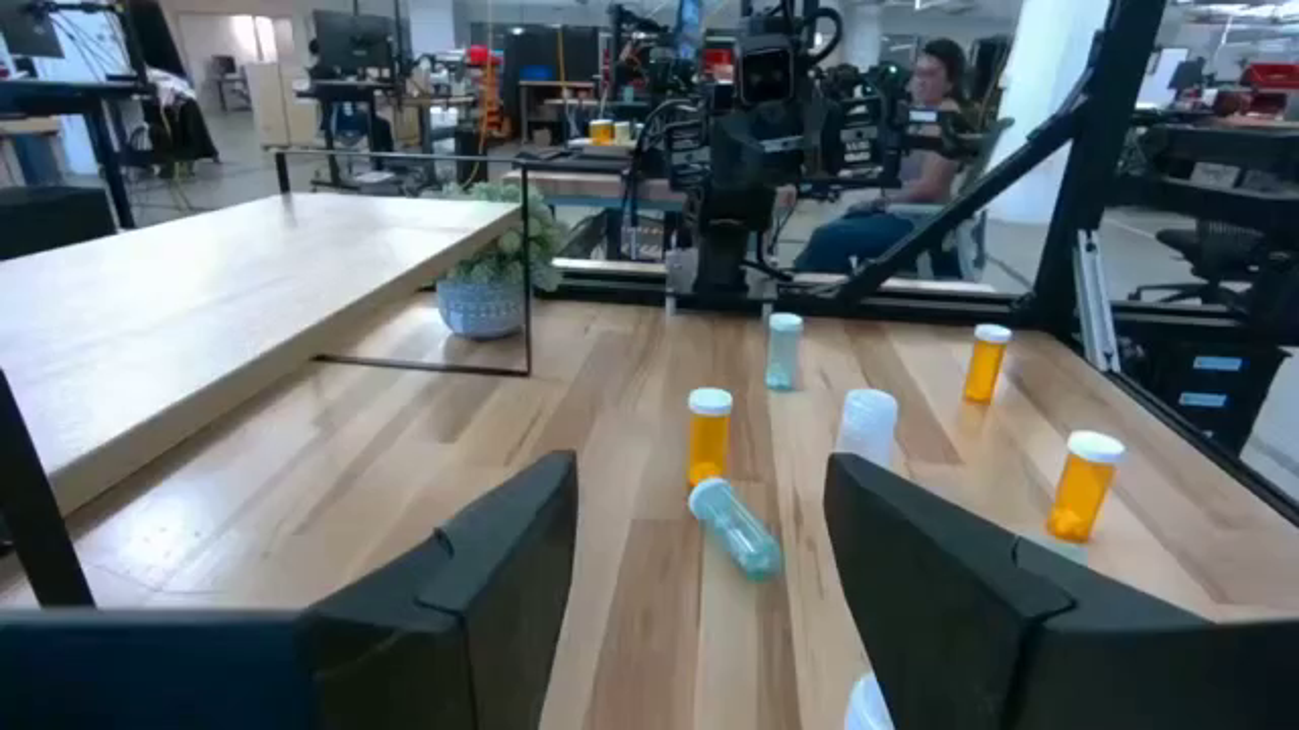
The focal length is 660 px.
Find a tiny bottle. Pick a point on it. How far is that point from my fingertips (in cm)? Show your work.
Where the fingertips would meet: pixel (715, 485), depth ≈ 11.0 cm
Tiny bottle: pixel (737, 530), depth ≈ 36.0 cm
Forward = object depth − fingertip depth = 36.0 − 11.0 = 25.0 cm
Right of the fingertips ≈ 3.6 cm
Down from the fingertips ≈ 6.8 cm
Distance = √(forward² + right² + down²) = √(25.0² + 3.6² + 6.8²) = 26.2 cm
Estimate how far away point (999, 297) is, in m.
0.753
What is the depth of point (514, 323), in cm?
64.0
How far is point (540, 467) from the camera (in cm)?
9.7
